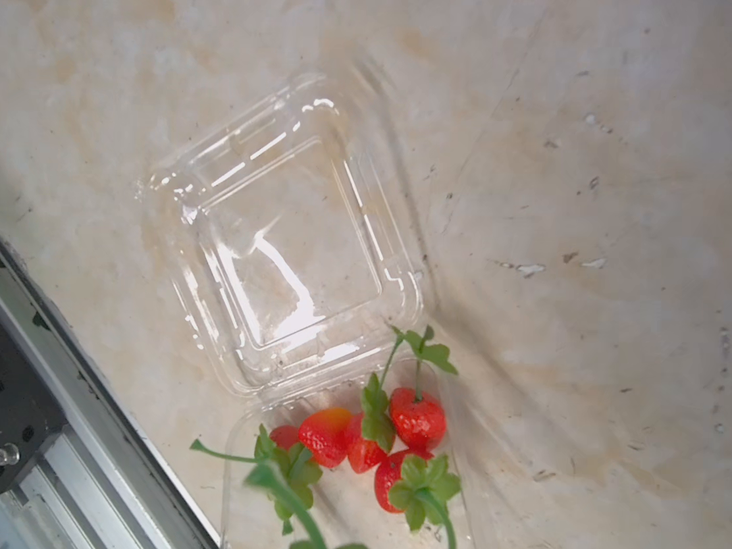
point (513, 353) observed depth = 177 millimeters
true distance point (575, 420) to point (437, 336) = 60 millimeters
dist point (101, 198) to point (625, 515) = 270 millimeters
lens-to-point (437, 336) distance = 183 millimeters
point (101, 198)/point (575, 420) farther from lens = point (101, 198)
